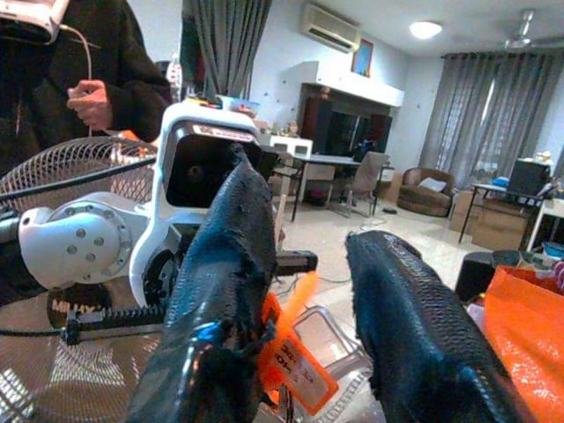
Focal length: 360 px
* **less depth (the surface at (x=58, y=244) vs the surface at (x=469, y=318)):** the surface at (x=469, y=318)
* **nearer item, the surface at (x=81, y=107) vs the surface at (x=20, y=290):** the surface at (x=20, y=290)
* **the surface at (x=269, y=204) depth value:** 9.1 centimeters
* **further back: the surface at (x=27, y=224) or the surface at (x=81, y=43):** the surface at (x=81, y=43)
* **distance between the surface at (x=469, y=318) and the surface at (x=20, y=290):** 27.6 centimeters
